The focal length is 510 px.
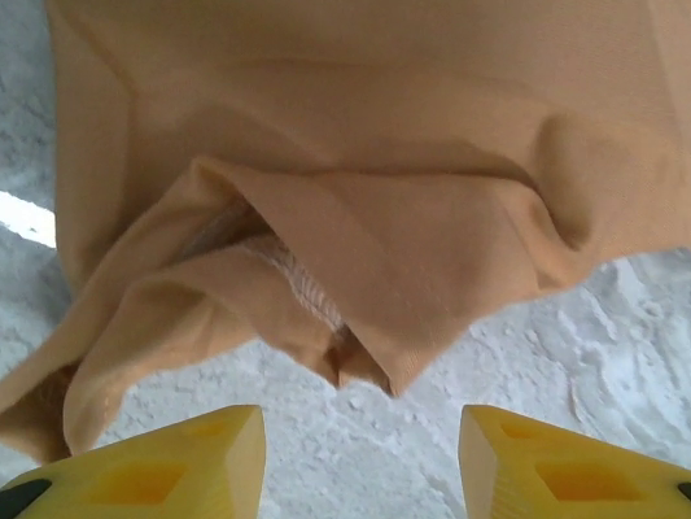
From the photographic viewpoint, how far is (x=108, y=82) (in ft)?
0.287

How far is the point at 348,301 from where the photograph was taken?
96 millimetres

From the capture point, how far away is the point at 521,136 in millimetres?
116

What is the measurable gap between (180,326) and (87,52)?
5.0cm

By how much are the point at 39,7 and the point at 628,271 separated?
0.165m

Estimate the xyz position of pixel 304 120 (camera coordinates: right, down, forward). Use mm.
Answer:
(-8, -29, 103)

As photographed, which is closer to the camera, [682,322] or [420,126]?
[420,126]

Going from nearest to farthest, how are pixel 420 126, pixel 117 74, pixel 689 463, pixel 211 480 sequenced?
pixel 211 480
pixel 117 74
pixel 420 126
pixel 689 463

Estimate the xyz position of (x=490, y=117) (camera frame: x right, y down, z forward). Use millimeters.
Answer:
(33, -32, 113)

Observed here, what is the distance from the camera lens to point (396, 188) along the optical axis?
0.107m

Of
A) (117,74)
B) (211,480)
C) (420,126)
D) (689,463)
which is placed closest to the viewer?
(211,480)

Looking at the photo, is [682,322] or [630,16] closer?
[630,16]

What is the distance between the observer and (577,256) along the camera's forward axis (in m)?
0.125

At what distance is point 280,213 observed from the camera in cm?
9.3

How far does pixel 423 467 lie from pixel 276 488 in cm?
5.0

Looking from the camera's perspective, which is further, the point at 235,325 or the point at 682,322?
the point at 682,322

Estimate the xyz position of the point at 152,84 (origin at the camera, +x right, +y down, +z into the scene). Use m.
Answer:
(-0.035, -0.032, 0.091)

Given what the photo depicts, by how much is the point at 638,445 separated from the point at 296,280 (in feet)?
0.621

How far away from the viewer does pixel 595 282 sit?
0.156 meters

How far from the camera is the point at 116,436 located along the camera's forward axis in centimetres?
12.8

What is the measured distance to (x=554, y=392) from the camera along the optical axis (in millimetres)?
177

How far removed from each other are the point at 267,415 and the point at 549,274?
83 mm

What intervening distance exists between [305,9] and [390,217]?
43 millimetres
